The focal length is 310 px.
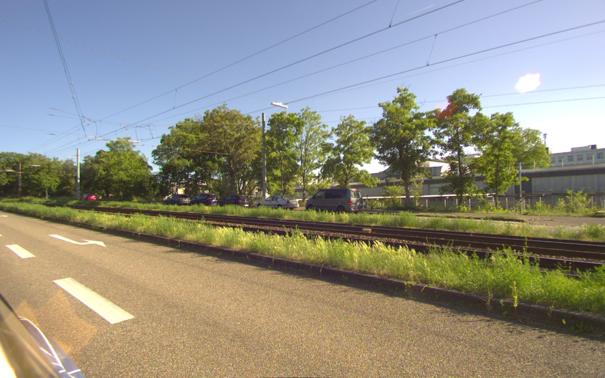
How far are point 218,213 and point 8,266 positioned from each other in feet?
47.7

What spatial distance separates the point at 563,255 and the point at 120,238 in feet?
41.7

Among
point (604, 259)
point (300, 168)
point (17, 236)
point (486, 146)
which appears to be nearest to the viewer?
point (604, 259)

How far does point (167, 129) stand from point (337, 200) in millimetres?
32166

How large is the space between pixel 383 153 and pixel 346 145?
9.98m

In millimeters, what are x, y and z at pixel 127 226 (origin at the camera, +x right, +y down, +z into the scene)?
(-6270, 1401, 11594)

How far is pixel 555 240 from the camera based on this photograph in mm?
9331

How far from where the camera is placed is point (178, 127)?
2109 inches

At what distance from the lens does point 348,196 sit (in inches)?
904

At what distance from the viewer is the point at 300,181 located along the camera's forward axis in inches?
1551

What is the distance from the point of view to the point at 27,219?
20105 mm

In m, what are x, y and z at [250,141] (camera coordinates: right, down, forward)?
(-6.40, -6.17, 42.78)

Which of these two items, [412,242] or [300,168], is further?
[300,168]

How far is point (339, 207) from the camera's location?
23.4 meters

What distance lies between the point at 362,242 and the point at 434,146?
1806 cm

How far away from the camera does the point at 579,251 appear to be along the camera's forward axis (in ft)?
27.2

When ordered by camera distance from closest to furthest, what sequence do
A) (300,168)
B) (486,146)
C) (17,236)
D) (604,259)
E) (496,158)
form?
(604,259) < (17,236) < (496,158) < (486,146) < (300,168)

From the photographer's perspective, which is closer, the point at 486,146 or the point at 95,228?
the point at 95,228

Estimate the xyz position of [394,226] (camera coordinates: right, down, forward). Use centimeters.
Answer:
(399, 155, 1298)

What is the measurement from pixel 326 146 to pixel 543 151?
6924cm

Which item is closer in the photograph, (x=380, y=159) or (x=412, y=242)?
(x=412, y=242)

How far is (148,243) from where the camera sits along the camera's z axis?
9.46 metres

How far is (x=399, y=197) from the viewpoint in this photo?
32.2m
